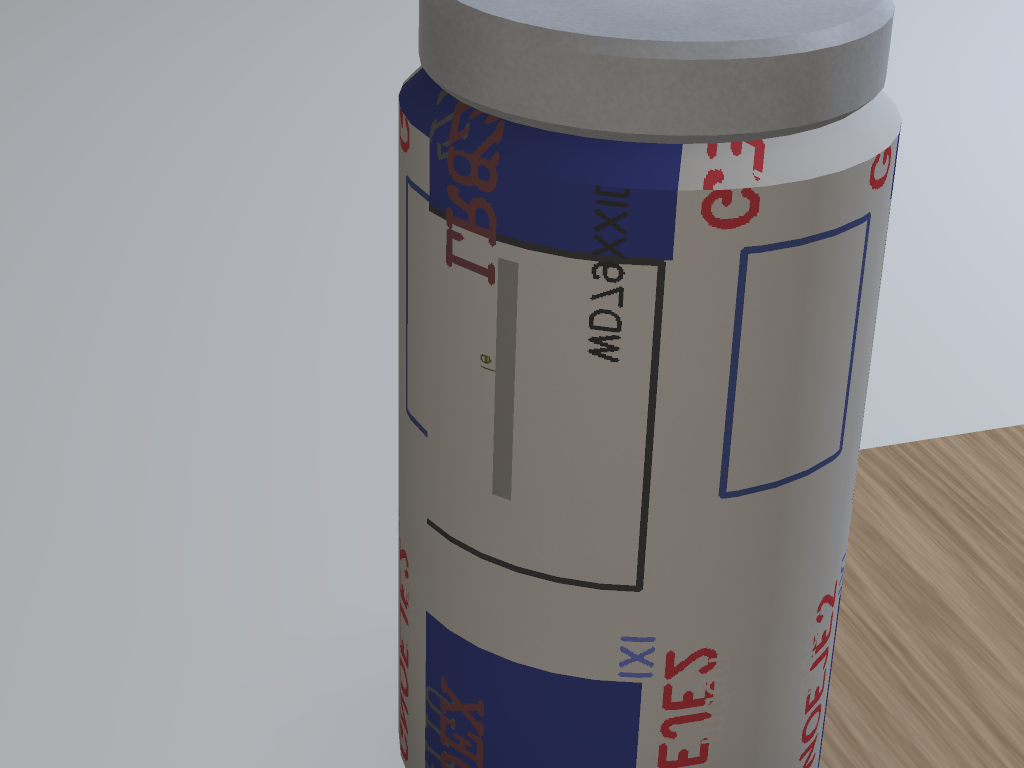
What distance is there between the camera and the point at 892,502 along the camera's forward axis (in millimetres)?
447

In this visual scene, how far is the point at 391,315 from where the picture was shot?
1.761 ft

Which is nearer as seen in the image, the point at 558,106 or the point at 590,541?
the point at 558,106

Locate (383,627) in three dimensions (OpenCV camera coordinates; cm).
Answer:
(-2.7, 5.2, 39.6)

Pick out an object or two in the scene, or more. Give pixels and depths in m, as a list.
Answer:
- jar (633, 373): 0.274 m

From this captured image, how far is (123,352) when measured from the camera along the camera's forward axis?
51.0 cm

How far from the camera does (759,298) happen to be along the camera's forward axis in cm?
27.2

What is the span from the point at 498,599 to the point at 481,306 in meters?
0.051

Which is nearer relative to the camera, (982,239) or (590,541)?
(590,541)

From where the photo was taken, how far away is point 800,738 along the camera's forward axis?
1.061 ft

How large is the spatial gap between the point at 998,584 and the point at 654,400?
170 millimetres

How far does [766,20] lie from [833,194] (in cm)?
2.7

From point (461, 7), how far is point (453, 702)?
0.390ft

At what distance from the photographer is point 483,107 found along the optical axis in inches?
10.68

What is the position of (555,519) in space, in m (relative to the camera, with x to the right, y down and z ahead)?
(0.007, 0.021, 0.288)

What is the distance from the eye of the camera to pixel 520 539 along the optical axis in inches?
11.53

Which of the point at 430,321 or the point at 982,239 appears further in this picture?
the point at 982,239

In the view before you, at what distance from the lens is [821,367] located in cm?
28.5
